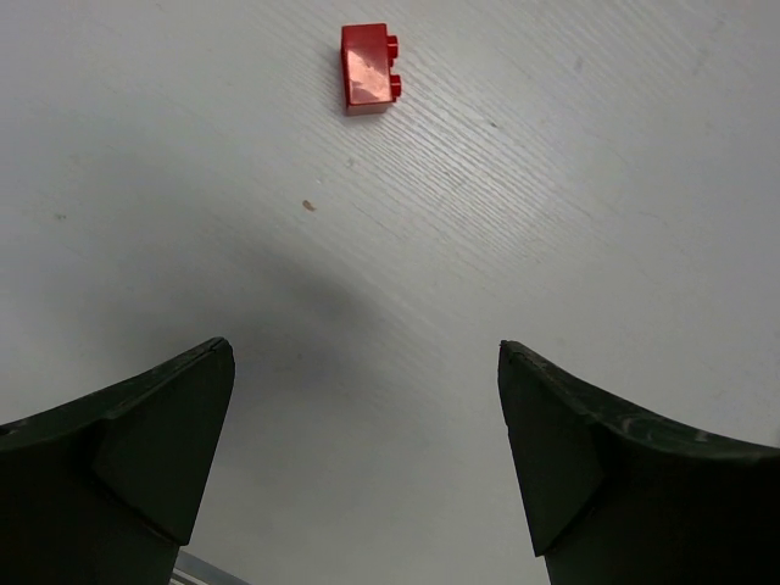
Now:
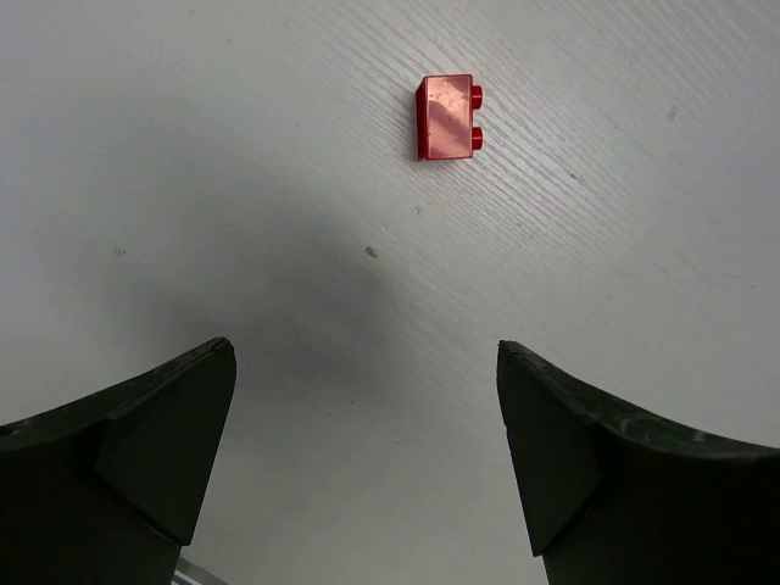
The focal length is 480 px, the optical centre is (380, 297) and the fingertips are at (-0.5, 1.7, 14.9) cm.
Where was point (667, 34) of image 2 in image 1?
out of view
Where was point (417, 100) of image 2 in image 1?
[340, 56]
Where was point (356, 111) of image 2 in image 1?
[285, 69]
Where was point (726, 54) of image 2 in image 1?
[623, 9]
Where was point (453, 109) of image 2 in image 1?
[372, 59]
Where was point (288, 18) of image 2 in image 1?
out of view
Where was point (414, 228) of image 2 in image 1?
[349, 181]
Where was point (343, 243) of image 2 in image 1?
[280, 200]
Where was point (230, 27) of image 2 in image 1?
out of view
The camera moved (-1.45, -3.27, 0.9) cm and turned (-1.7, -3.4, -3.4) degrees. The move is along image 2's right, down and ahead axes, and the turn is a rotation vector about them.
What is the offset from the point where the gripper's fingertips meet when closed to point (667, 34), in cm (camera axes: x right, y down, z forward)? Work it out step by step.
Same point in image 1: out of view, so can't triangulate
Depth ≈ 20.9 cm
Right of the camera ≈ 12.7 cm
Down from the camera ≈ -11.6 cm
Offset = (right, down, depth) - fingertips = (12.7, -11.6, 20.9) - (-0.5, 1.7, 14.9) = (13.2, -13.3, 6.0) cm
Between the fingers? no
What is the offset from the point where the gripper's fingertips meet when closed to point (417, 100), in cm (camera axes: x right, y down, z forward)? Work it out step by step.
Same point in image 1: (340, 56)
Lens distortion: small
With the camera's turn undone = (340, 56) rotated by (1.7, 3.4, 3.4) degrees = (383, 37)
Parallax in y = 37 - 100 = -63 px
Pixels from centre = 37 - 297 = -260 px
Depth = (focal length * move down - pixels from centre * move ahead) / parallax = (480 * (-3.27) - (-260) * 0.9) / (-63) = (-1569.6 - (-234)) / (-63) = -1335.6 / (-63) = 21.2 cm
Right of the camera = (x - centre x) * depth / focal length = (417 - 380) * 21.2 / 480 = 1.6 cm
Down from the camera = (y - centre y) * depth / focal length = (100 - 297) * 21.2 / 480 = -8.7 cm
Offset = (right, down, depth) - fingertips = (1.6, -8.7, 21.2) - (-0.5, 1.7, 14.9) = (2.1, -10.4, 6.3) cm
Between the fingers? no
